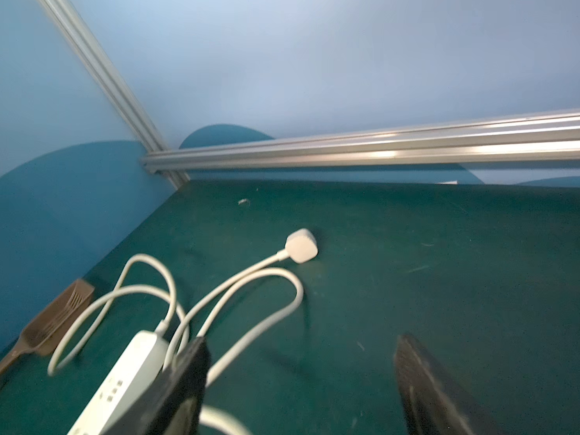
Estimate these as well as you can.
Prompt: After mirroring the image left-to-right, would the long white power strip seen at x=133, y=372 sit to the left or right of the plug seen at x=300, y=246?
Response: right

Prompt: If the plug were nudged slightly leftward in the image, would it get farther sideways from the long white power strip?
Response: no

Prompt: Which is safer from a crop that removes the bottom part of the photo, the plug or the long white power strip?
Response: the plug

